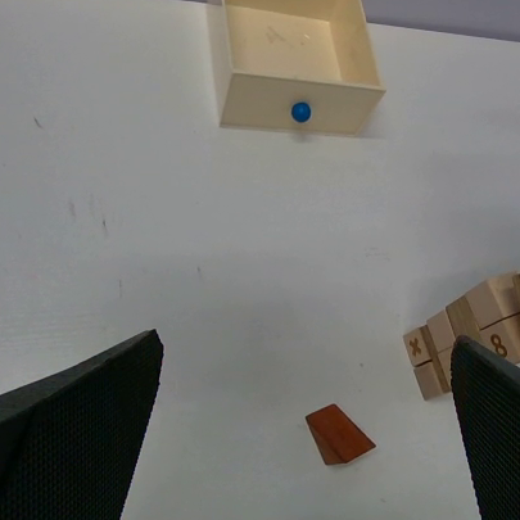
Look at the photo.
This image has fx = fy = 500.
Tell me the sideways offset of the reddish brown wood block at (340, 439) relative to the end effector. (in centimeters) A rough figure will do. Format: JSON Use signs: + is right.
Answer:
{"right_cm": 2}
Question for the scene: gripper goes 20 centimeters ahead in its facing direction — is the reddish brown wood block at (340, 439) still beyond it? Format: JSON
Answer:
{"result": false}
